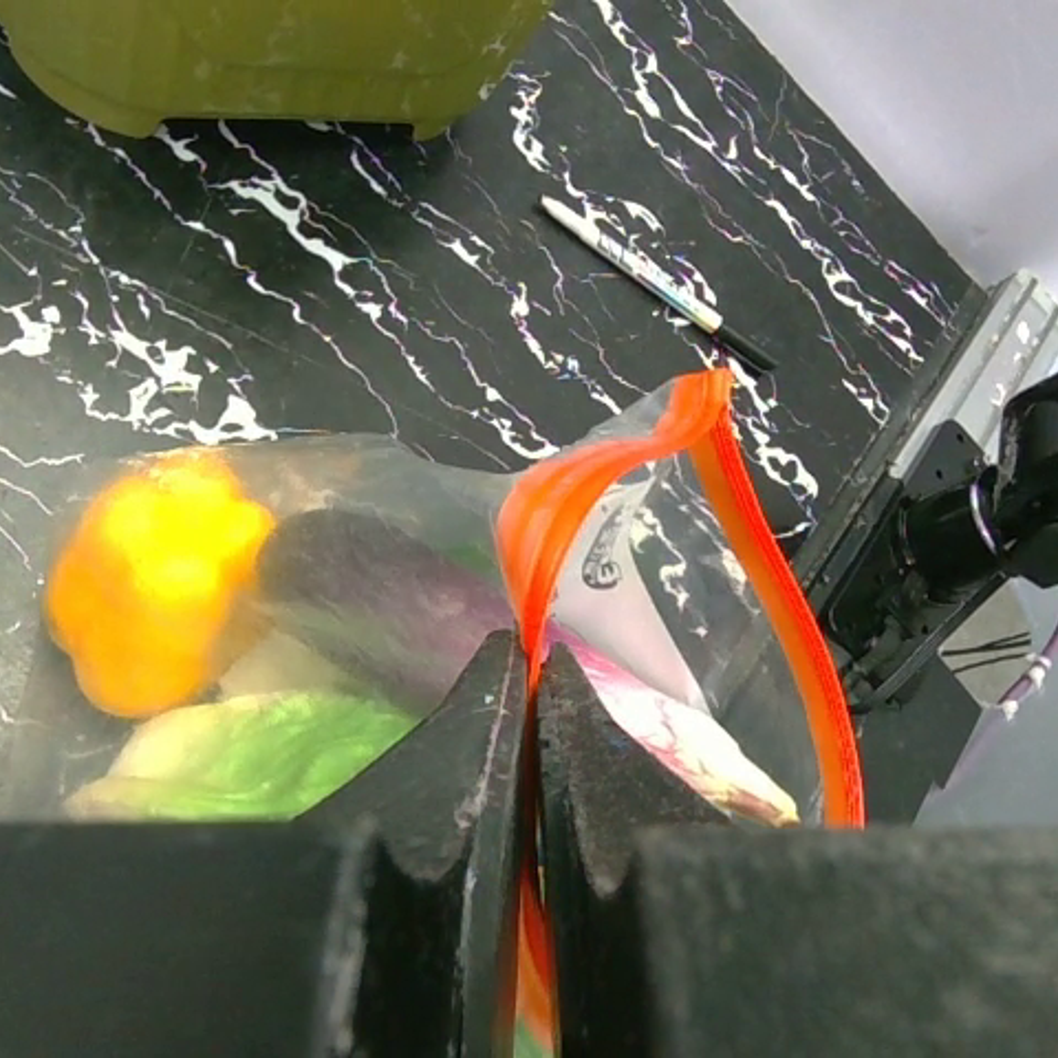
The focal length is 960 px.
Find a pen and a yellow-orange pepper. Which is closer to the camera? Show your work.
Pen: pixel (620, 254), depth ~ 52.9 cm
Yellow-orange pepper: pixel (153, 567), depth ~ 28.0 cm
Comparison: 28.0 < 52.9
Closer to the camera: yellow-orange pepper
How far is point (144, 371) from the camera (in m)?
0.389
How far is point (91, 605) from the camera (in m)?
0.285
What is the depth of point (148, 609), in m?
0.279
